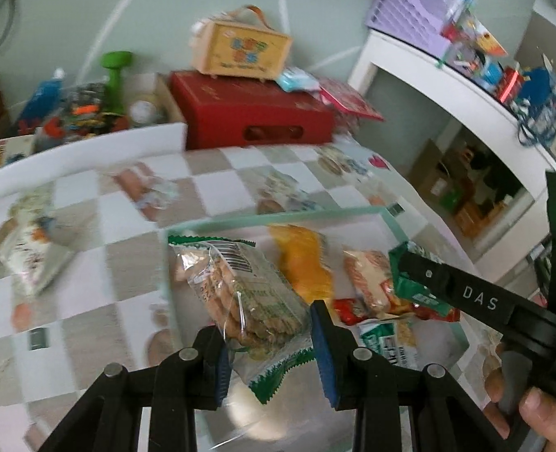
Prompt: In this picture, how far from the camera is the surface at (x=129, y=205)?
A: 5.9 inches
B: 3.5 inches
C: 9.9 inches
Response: C

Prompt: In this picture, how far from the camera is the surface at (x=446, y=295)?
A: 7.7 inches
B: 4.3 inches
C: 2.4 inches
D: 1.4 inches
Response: B

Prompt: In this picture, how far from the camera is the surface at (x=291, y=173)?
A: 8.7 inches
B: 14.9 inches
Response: B

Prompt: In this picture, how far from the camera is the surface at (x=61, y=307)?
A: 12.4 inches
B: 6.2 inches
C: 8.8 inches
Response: B

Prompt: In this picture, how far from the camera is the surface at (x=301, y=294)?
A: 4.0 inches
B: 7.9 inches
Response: B

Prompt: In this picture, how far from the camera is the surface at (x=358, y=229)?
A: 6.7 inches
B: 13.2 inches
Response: B

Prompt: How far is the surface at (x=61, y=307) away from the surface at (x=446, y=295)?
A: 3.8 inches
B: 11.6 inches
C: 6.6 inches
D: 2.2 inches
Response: B

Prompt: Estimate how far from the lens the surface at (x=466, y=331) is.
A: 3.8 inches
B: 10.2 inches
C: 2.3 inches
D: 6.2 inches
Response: B

